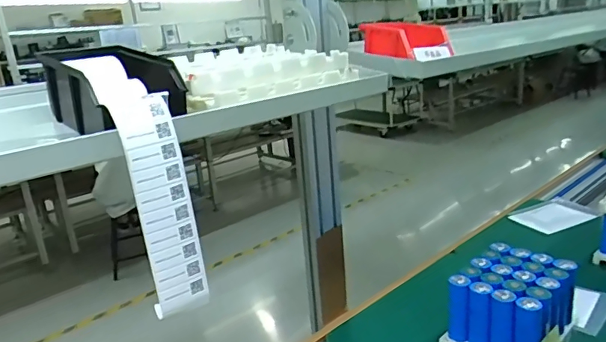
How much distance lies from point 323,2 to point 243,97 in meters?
0.44

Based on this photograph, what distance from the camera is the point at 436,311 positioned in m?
1.09

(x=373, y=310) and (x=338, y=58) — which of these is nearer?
(x=338, y=58)

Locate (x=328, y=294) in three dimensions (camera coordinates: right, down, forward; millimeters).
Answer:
(56, 270, 1046)

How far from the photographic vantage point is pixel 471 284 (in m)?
0.90

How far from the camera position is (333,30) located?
3.027 ft

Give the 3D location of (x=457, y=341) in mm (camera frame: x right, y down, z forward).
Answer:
(300, 330, 928)

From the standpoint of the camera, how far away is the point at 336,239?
1034mm

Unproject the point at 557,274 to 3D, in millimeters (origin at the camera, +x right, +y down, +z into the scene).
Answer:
(472, 192, 888)

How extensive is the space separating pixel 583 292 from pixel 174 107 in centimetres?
95.9

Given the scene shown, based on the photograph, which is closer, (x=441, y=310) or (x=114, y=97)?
(x=114, y=97)

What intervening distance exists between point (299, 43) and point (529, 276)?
0.61 m

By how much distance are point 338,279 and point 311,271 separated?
0.06 m

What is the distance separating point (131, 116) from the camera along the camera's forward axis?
46.8 cm

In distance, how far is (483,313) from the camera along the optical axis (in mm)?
874

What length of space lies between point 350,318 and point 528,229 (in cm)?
70.1

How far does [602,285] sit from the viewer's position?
3.616 feet

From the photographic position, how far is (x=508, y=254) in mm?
983

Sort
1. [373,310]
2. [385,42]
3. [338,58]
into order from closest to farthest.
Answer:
[338,58]
[385,42]
[373,310]

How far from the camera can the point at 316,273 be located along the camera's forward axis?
3.390 feet

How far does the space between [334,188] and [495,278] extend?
356 mm

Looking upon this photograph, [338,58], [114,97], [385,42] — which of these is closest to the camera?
[114,97]

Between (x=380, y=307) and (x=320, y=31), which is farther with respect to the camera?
(x=380, y=307)
